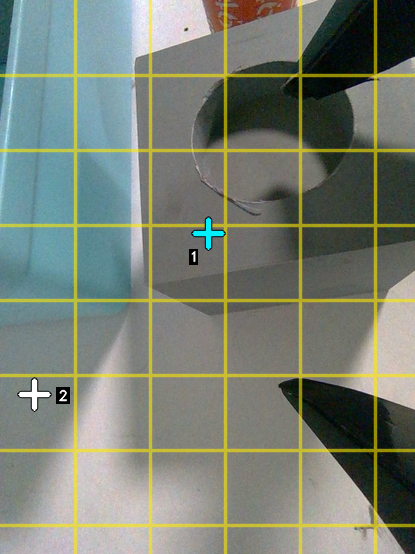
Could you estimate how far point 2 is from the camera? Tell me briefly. Looks like 198 millimetres.
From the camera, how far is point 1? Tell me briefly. Somewhere near 103 millimetres.
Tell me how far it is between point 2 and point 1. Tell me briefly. Around 161 millimetres, point to point.
